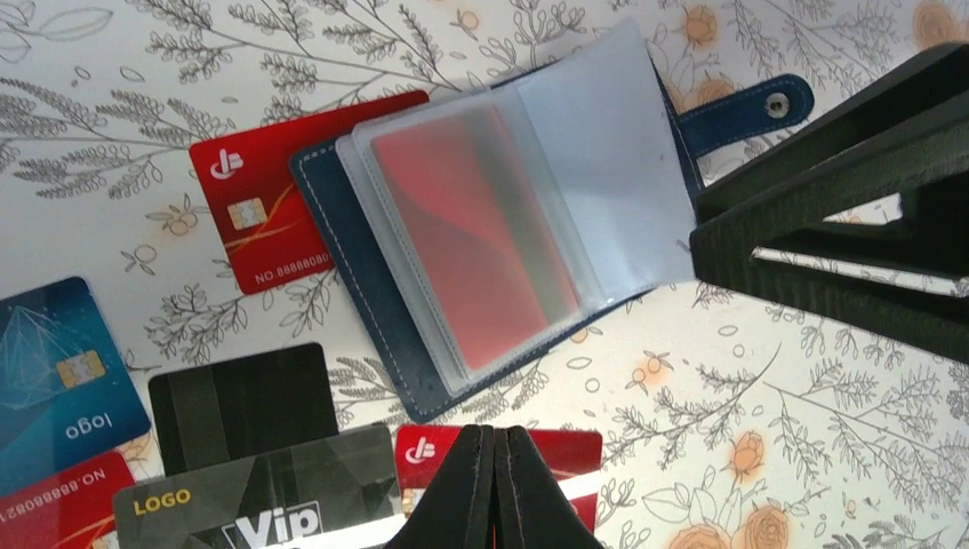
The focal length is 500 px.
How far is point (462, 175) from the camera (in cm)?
17.8
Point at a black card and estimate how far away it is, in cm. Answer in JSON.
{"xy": [243, 406], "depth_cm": 16.4}
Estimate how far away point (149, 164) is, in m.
0.159
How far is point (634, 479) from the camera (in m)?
0.209
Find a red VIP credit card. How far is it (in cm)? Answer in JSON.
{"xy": [277, 254], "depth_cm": 16.9}
